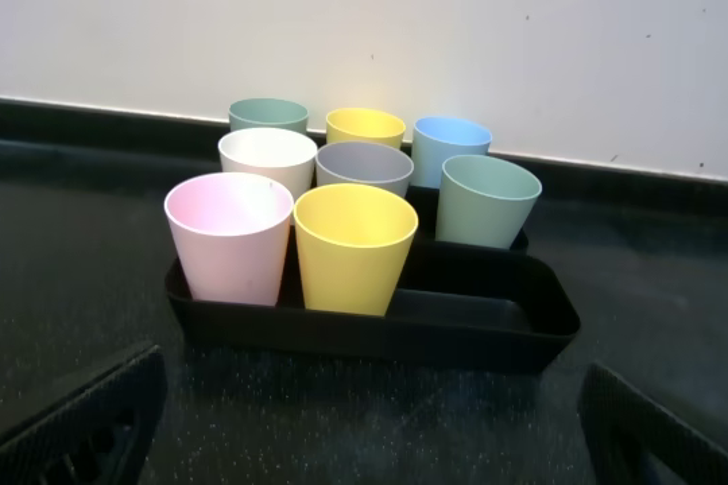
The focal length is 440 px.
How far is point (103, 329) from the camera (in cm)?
28.6
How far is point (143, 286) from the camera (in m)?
0.324
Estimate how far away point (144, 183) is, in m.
0.450
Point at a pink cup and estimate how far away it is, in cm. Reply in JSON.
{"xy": [231, 236], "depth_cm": 23.4}
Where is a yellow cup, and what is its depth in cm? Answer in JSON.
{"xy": [353, 248], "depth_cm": 23.7}
